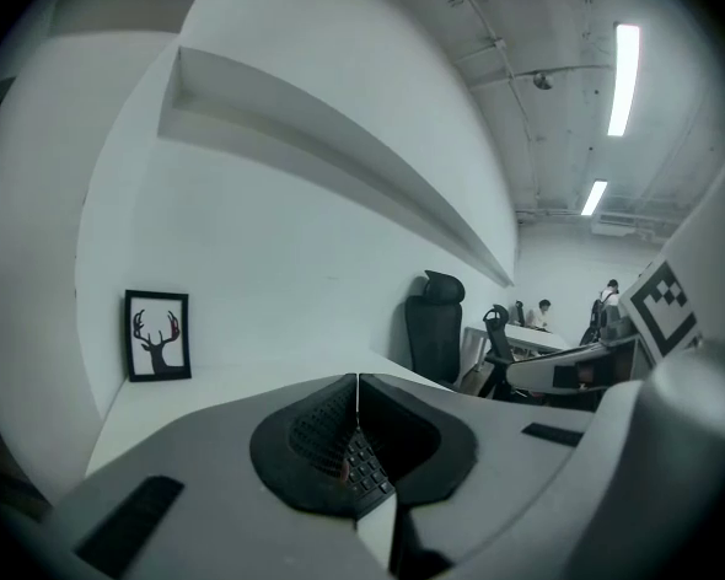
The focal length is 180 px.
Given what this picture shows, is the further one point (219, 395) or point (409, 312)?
point (409, 312)

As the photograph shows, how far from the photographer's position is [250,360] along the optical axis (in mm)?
457

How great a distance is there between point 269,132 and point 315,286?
48.4 centimetres

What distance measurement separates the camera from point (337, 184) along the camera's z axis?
1.854ft

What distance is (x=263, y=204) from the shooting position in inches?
16.77

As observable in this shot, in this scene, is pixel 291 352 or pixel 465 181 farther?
pixel 465 181

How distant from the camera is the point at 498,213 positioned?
166.9 cm

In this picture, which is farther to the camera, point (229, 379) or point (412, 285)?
point (412, 285)

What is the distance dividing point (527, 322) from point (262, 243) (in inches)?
188.80

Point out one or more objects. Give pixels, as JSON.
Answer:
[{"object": "keyboard", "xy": [364, 466]}]

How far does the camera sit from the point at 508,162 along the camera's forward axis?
6.493 feet

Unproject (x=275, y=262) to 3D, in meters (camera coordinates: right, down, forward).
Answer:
(-0.238, -0.075, 0.477)

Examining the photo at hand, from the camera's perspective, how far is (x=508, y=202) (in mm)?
2244

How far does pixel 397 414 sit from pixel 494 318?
1.471 meters

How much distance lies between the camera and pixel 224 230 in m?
0.374

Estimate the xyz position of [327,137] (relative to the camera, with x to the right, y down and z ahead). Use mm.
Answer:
(-103, -464, 455)

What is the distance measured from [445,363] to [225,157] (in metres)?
1.245

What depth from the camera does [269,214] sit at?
44.2cm
